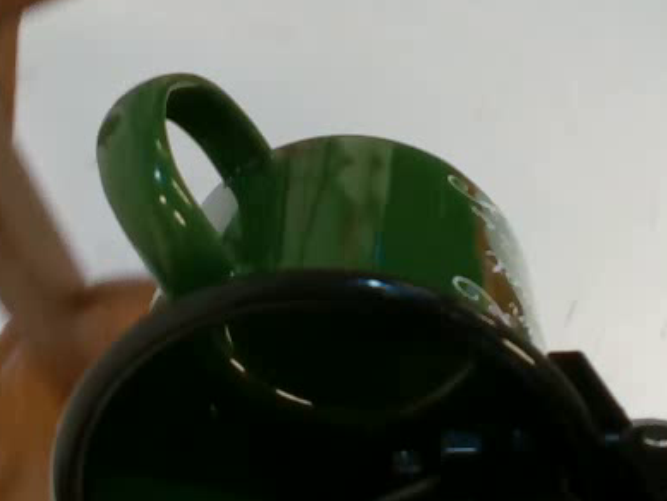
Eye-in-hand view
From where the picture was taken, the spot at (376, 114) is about 57 centimeters away.
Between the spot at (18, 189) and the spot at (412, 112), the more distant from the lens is the spot at (412, 112).
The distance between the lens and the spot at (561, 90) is 57 centimeters.
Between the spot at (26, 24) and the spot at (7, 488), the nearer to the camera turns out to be the spot at (7, 488).
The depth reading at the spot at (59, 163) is 57 centimeters.
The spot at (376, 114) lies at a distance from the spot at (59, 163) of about 17 centimeters.
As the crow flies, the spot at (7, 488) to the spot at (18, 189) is 20 centimeters.
